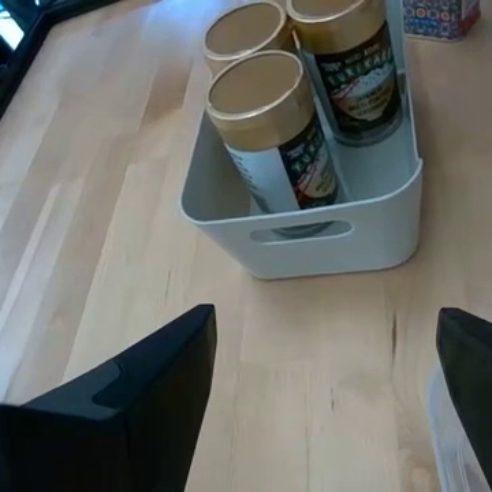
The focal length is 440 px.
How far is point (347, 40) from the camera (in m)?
0.265
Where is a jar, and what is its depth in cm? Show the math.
Pixel: (252, 28)
Edges: (204, 46), (290, 23)
Size in the image = sqrt((290 - 204)^2 + (46 - 23)^2) = 89 px
Physical size: about 5.7 cm
Depth = focal length * physical size / size in the image = 440 * 5.7 / 89 = 28.2 cm
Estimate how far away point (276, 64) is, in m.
0.246
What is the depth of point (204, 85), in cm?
46.6
